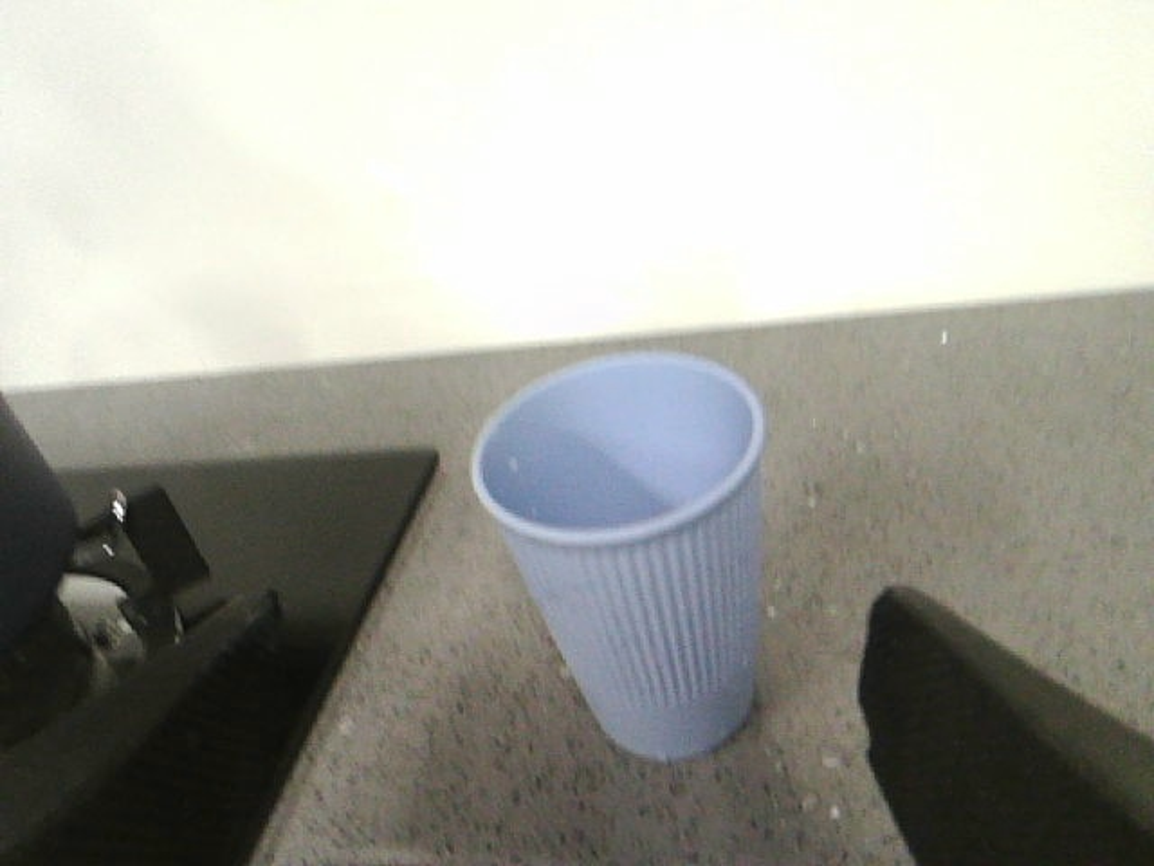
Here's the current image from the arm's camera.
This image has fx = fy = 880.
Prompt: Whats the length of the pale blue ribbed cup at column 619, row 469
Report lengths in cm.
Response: 12cm

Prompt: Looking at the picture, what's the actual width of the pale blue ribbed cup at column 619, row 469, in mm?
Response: 69mm

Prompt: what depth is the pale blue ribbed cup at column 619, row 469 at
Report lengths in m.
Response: 0.29m

